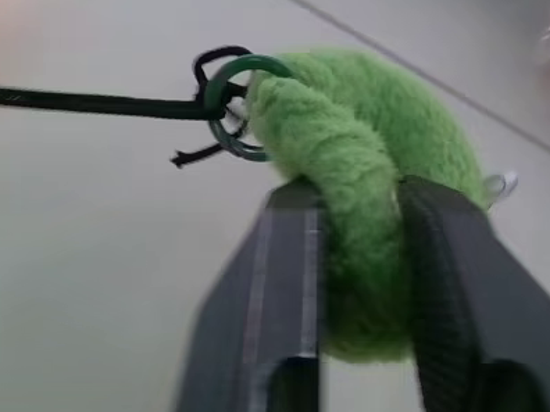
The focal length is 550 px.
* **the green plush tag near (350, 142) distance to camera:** 9 centimetres
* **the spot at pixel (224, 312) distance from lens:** 6 centimetres
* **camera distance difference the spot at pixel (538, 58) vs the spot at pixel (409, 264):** 18 centimetres
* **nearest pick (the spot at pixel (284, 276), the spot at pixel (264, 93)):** The spot at pixel (284, 276)
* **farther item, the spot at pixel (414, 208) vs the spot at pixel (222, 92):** The spot at pixel (222, 92)
